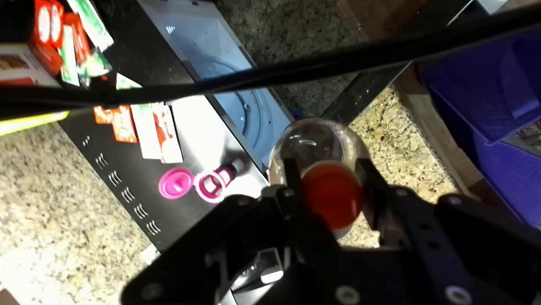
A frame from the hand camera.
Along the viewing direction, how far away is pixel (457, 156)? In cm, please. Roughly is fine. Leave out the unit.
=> 71
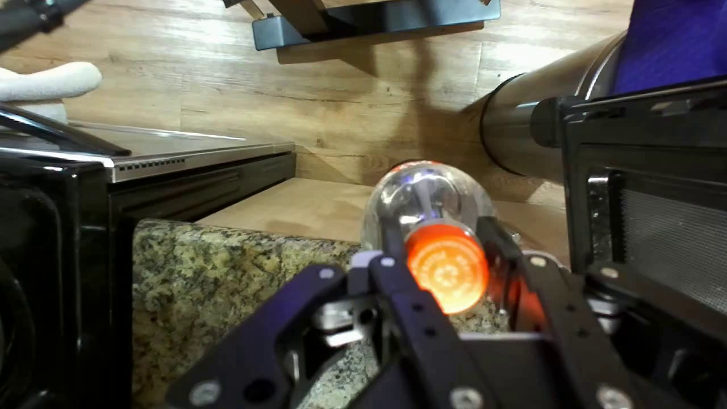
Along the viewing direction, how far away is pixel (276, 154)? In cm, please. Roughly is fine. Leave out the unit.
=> 103
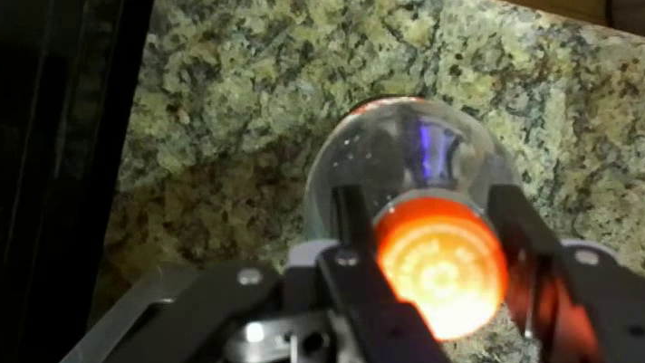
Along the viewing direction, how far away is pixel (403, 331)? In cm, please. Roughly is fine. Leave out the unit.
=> 10
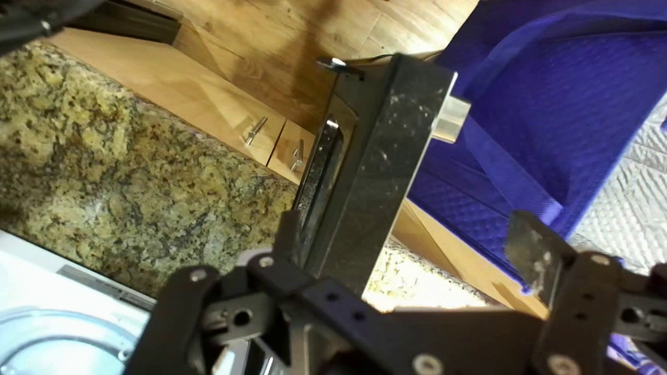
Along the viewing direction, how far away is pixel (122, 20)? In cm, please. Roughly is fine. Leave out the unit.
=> 83
